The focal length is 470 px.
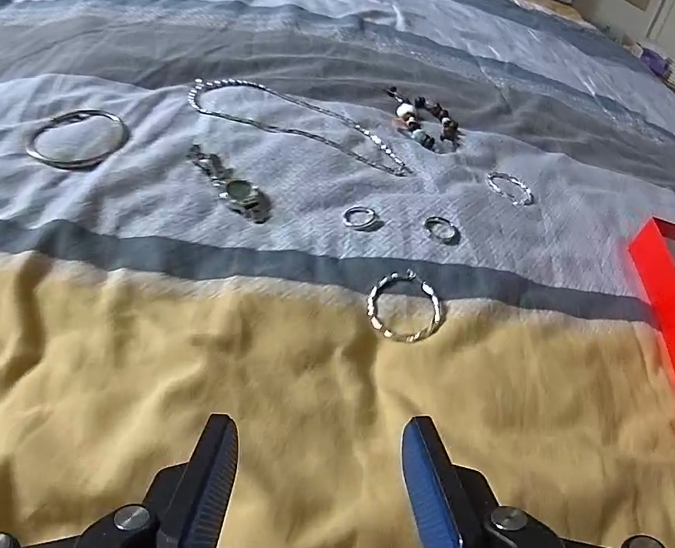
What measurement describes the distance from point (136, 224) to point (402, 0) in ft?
2.316

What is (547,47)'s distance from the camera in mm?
761

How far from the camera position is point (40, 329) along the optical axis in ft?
0.610

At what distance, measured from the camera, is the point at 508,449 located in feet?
0.631

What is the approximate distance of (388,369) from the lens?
216 millimetres

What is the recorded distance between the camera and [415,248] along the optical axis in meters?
0.275

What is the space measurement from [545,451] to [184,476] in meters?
0.174

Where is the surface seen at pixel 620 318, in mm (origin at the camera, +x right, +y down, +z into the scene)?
(195, 27, 283)

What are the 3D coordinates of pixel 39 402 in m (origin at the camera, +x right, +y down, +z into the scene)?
(-0.122, 0.051, 0.162)

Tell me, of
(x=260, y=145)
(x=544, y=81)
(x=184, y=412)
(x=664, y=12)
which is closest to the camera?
(x=184, y=412)

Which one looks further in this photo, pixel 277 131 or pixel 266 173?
pixel 277 131

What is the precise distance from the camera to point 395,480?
17.1cm

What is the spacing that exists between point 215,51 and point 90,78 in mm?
123

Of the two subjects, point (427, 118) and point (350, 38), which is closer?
point (427, 118)

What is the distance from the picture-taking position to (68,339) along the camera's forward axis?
7.32 inches

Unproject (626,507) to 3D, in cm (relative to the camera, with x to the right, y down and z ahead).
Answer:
(14.6, 11.3, 18.4)

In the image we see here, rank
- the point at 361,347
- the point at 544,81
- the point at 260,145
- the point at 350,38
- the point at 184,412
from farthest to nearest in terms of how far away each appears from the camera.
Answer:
the point at 544,81 → the point at 350,38 → the point at 260,145 → the point at 361,347 → the point at 184,412

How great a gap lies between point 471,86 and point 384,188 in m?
0.269

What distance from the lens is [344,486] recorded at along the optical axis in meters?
0.165

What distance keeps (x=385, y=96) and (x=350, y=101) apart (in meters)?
0.042

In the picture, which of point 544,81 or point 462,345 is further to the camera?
point 544,81

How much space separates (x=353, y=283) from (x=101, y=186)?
0.159 metres

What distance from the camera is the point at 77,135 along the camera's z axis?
0.284m
